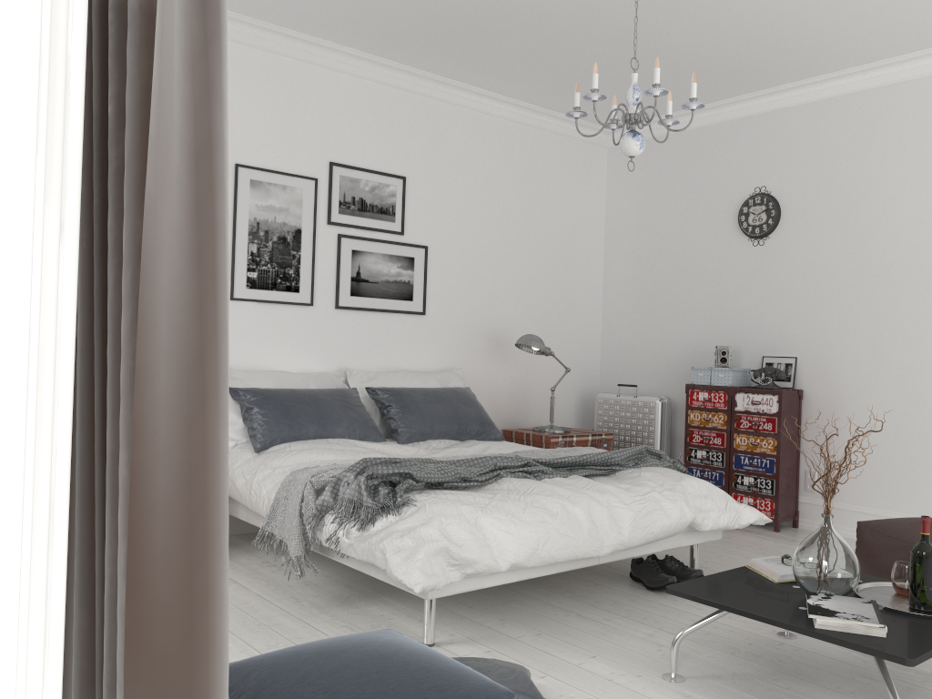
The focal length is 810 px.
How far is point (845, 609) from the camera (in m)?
2.500
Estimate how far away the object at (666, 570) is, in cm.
396.7
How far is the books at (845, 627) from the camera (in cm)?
250.5
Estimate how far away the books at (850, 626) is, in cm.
250.2
